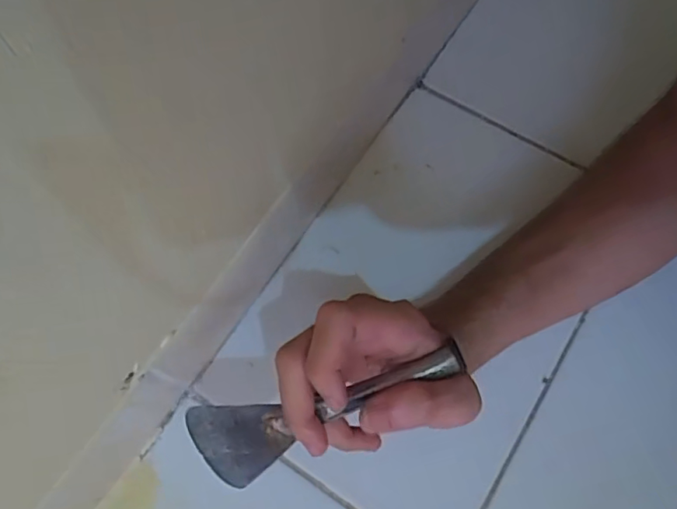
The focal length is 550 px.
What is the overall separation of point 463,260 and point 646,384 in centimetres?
14.7

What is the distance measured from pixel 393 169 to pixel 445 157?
0.041m

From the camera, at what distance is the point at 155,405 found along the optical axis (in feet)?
1.198

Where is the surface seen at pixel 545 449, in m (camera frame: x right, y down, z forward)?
(0.143, 0.136, 0.403)

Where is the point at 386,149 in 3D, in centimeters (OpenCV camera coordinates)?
(3.6, -8.2, 42.9)

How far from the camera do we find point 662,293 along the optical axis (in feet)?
1.337

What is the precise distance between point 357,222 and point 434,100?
0.124 meters

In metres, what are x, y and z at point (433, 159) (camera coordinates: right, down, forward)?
(0.072, -0.073, 0.431)

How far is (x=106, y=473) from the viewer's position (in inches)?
13.87

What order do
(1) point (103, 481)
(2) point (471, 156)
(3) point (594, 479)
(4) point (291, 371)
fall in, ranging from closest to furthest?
(4) point (291, 371) → (1) point (103, 481) → (3) point (594, 479) → (2) point (471, 156)

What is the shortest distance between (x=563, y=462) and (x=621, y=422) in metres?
0.048

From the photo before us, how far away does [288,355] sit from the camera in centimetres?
26.2

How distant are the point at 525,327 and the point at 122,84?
1.020 ft

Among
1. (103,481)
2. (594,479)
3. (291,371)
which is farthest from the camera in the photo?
(594,479)

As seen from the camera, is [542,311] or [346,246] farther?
[346,246]

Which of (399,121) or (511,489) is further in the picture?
(399,121)

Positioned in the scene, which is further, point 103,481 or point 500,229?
point 500,229

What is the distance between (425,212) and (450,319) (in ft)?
0.334

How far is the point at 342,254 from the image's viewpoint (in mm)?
403

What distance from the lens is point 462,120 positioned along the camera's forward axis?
0.445m

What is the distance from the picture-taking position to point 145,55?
35.2 centimetres

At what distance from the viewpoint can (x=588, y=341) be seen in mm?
417

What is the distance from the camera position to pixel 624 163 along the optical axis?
14.78 inches
